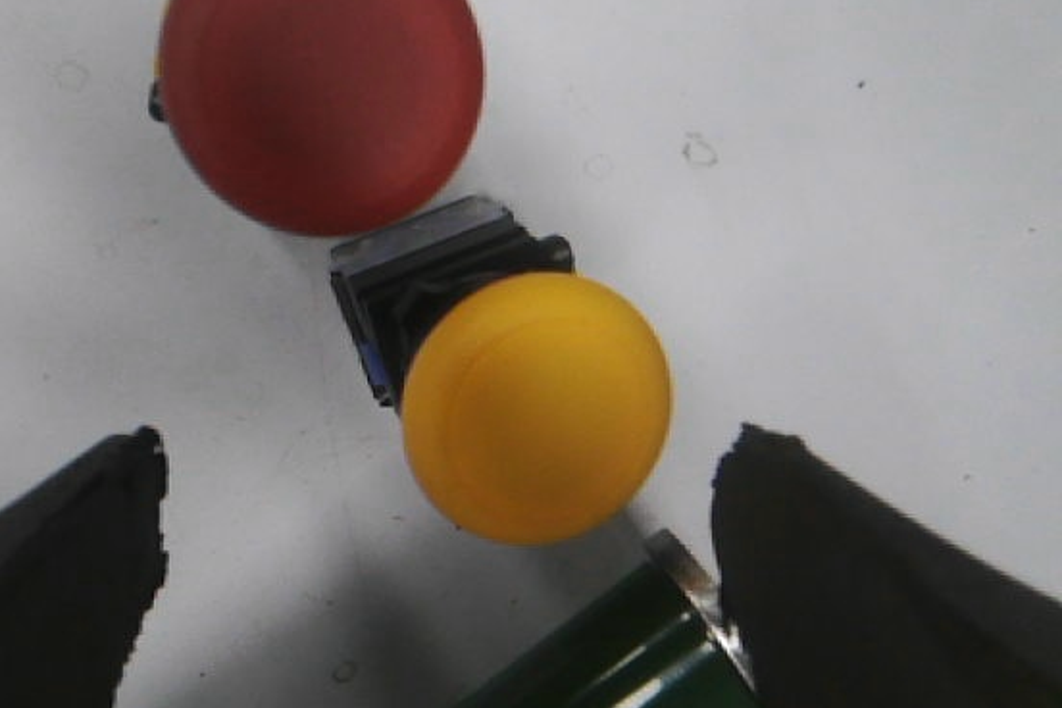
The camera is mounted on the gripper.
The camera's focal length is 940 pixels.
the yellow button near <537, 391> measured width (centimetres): 3.8
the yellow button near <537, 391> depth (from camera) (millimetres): 126
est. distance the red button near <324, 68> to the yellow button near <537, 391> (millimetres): 50
